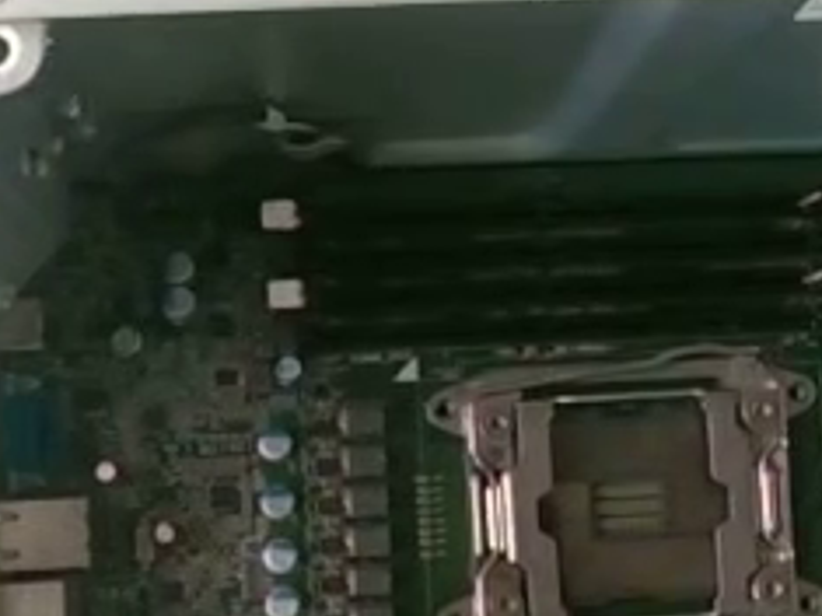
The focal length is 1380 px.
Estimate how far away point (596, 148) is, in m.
0.353
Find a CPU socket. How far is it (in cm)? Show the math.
Location: (631, 484)
Edges: (475, 512), (789, 496)
Apparent size = sqrt((789 - 475)^2 + (512 - 496)^2) = 314 px
True size ≈ 8.2 cm
Distance from the camera = focal length * true size / apparent size = 1380 * 8.2 / 314 = 36.0 cm
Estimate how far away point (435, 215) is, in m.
0.360
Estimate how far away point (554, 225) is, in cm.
36.0
